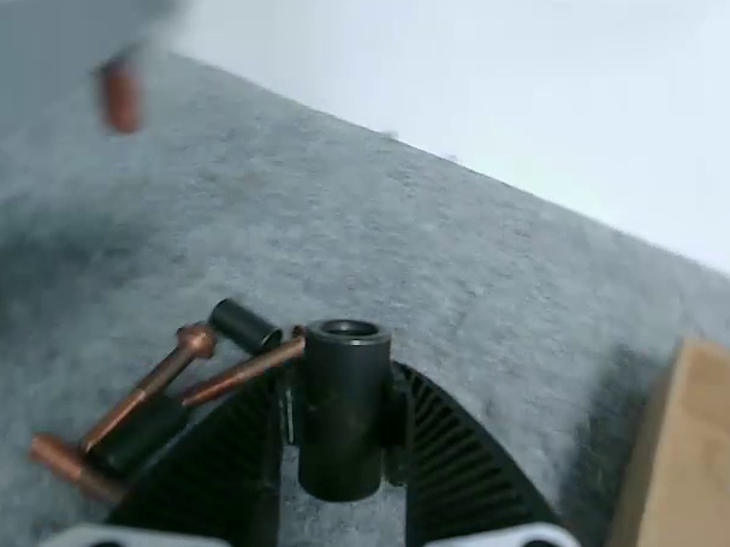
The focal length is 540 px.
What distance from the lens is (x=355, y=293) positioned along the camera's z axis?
0.319 meters

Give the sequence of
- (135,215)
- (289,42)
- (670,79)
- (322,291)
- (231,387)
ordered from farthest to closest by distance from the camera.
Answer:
(289,42)
(670,79)
(135,215)
(322,291)
(231,387)

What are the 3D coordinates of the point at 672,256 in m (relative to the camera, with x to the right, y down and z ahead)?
(0.240, -0.013, 0.421)

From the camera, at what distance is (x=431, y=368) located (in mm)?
283

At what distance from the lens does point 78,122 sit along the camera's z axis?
0.430 meters

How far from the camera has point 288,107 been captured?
52.0 centimetres

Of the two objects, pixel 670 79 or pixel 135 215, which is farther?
pixel 670 79

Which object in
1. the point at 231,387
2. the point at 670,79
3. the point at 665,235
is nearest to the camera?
the point at 231,387

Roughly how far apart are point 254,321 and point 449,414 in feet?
0.579

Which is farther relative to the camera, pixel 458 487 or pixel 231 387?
pixel 231 387

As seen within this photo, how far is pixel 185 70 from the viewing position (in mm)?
548

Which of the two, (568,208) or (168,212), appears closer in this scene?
(168,212)

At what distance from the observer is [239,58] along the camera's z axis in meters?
0.551

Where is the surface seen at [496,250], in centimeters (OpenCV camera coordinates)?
(9.3, -1.6, 38.4)

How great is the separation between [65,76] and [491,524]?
10.9 centimetres

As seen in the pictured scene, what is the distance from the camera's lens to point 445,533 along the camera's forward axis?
7.7 cm

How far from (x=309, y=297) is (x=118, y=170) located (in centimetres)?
18.0

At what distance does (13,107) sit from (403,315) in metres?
0.237

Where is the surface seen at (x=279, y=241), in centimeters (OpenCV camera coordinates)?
(-5.5, -2.1, 34.9)

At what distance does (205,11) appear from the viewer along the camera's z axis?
21.46 inches

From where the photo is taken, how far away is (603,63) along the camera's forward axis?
1.284ft

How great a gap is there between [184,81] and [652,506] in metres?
0.511

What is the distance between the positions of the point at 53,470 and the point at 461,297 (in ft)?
0.741
